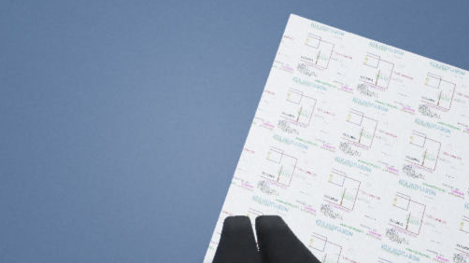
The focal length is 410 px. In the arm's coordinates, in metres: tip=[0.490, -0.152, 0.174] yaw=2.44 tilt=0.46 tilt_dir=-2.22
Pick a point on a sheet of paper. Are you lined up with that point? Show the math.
Sheet of paper: pixel (375, 167)
Where the gripper would land: (231, 200)
Error right in the image ≈ 0.124 m
Error up in the image ≈ 0.026 m
Image right, in the arm's axes = (cos(yaw), sin(yaw)) = (cos(2.44), sin(2.44)) = (-0.764, 0.645)
Image up, in the arm's axes = (-sin(yaw), cos(yaw)) = (-0.645, -0.764)
Move = error right · image right + error up · image up = 0.124 · (-0.764, 0.645) + 0.026 · (-0.645, -0.764) = (-0.112, 0.060) m
Target = tip + move = (0.490, -0.152) + (-0.112, 0.060) = (0.378, -0.092) m
Distance to move = √((-0.112)² + 0.060²) = 0.127 m
Lined up (within 0.02 m)? 0.127 ≥ 0.02, so no
